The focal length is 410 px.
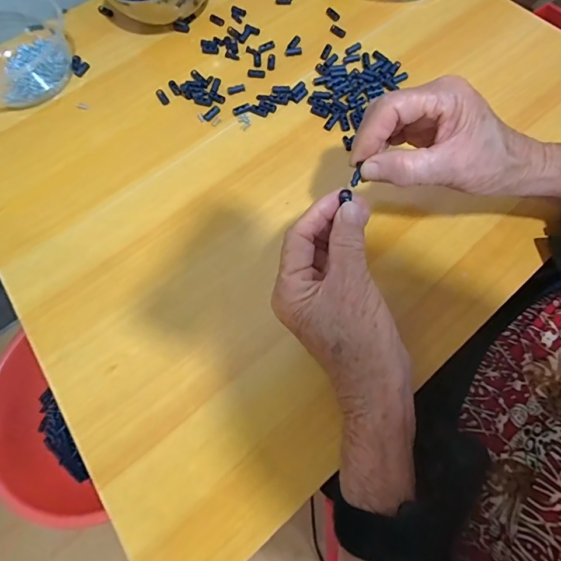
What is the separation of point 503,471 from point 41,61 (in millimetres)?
581

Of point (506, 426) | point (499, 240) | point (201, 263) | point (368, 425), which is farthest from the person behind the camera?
point (201, 263)

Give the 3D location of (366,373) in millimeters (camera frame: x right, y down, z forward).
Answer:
(49, 48, 237)

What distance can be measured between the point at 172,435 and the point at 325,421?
0.11 m

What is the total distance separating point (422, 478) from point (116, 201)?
43.7 cm

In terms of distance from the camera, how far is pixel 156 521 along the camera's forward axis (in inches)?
12.74

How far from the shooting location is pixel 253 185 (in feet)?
1.27

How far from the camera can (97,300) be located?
0.38 metres

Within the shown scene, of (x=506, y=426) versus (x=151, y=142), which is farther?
(x=151, y=142)

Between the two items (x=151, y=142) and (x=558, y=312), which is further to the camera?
(x=151, y=142)

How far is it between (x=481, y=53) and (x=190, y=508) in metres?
0.49

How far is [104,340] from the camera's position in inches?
14.52

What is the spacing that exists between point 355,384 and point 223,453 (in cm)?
13.7

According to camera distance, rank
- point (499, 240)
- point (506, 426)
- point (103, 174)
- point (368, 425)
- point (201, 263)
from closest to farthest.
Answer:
point (368, 425), point (506, 426), point (499, 240), point (201, 263), point (103, 174)

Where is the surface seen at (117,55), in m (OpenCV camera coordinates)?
(-0.190, -0.266, 0.464)

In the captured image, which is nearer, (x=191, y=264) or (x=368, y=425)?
(x=368, y=425)

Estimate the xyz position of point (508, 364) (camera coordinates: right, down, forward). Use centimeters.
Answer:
(16.8, 5.9, 30.0)

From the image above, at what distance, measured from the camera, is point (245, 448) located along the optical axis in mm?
330

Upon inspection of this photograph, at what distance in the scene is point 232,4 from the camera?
464 mm

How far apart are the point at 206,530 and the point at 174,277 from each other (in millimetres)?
181

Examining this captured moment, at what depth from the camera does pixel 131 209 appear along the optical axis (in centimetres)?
40.2

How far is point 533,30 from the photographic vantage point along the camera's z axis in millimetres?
385

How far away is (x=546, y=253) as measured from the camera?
0.32 metres
